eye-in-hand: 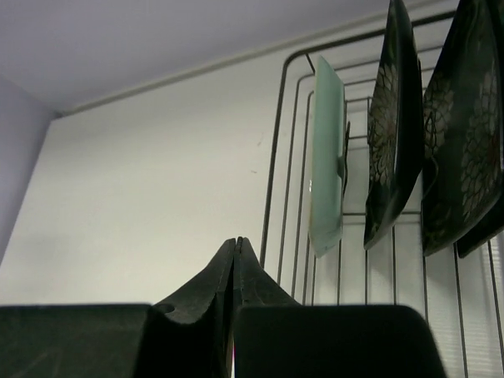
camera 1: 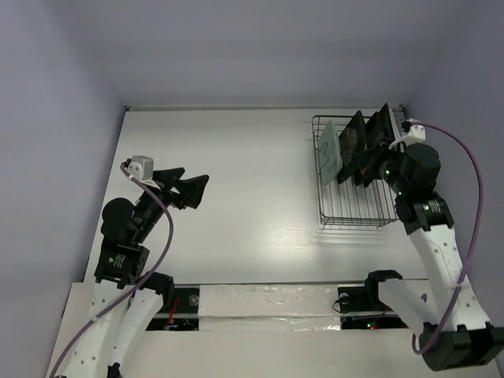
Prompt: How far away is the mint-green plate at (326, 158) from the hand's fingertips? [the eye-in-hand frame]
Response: about 0.174 m

